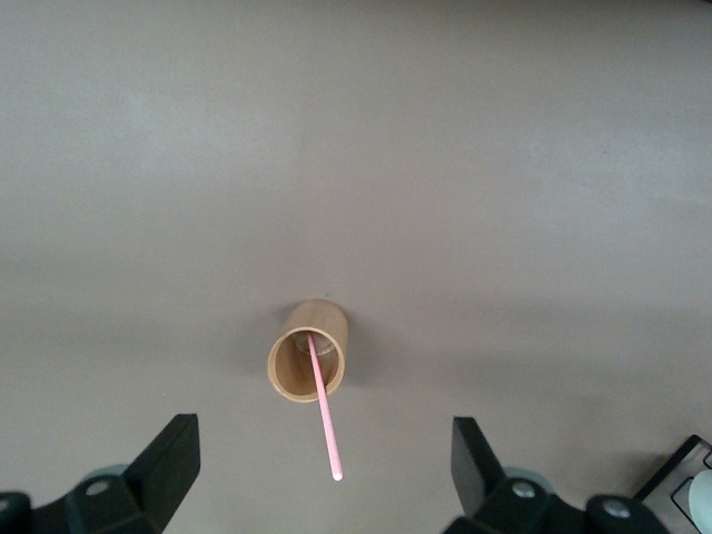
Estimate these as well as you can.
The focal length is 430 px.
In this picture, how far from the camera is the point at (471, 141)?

approx. 518 mm

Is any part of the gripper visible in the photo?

Yes, its black fingers show at the bottom edge.

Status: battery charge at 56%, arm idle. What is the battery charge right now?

The battery charge is at 56%.

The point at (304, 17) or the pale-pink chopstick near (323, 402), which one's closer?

the pale-pink chopstick near (323, 402)

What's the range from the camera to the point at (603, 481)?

approx. 597 mm

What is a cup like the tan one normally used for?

Holding drinks or small items.

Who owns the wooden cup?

I can't tell from the photo who owns it.

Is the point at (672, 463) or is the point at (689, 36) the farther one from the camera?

the point at (672, 463)

